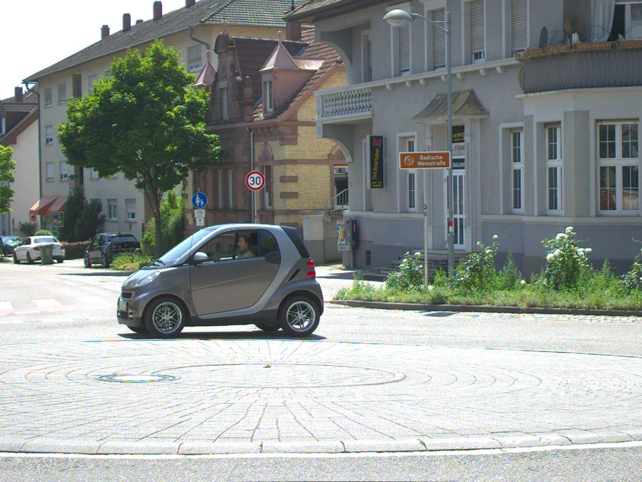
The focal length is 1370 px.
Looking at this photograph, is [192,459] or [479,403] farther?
[479,403]

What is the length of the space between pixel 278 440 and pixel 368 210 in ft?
122

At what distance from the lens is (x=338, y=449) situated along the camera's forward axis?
8.23m

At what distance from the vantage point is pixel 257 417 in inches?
386

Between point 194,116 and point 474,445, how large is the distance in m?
46.2

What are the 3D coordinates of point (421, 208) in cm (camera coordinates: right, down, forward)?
(297, -95, 4069)

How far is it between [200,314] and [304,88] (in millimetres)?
35353

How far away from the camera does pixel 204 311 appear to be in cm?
1847

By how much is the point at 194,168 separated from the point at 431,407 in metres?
45.7

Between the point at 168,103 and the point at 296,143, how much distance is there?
566cm

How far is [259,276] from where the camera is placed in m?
18.7

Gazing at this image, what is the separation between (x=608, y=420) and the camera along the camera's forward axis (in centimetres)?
988

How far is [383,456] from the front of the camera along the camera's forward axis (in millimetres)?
8094

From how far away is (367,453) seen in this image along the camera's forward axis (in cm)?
813

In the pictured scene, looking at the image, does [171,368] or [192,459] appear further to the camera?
[171,368]

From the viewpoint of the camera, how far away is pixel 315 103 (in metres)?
52.0

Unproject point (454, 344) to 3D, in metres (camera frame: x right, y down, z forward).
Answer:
(1.75, 1.36, 18.08)

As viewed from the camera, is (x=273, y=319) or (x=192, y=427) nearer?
(x=192, y=427)

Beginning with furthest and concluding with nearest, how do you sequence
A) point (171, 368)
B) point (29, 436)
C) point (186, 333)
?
point (186, 333) > point (171, 368) > point (29, 436)

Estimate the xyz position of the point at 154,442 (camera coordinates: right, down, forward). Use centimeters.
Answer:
(-104, 125, 860)

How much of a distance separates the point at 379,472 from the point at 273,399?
11.7 ft

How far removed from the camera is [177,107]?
53743mm

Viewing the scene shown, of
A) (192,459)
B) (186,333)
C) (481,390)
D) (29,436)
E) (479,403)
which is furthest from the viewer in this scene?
(186,333)
